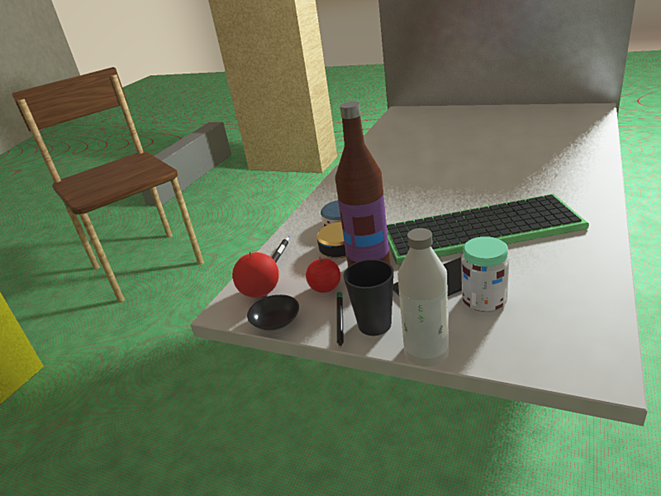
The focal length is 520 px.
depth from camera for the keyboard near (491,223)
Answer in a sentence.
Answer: From the look of it, the keyboard near (491,223) is 0.977 metres from the camera.
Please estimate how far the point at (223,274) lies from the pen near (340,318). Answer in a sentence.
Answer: The actual distance between the point at (223,274) and the pen near (340,318) is close to 1.559 metres.
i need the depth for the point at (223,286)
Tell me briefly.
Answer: The depth of the point at (223,286) is 2.214 metres.
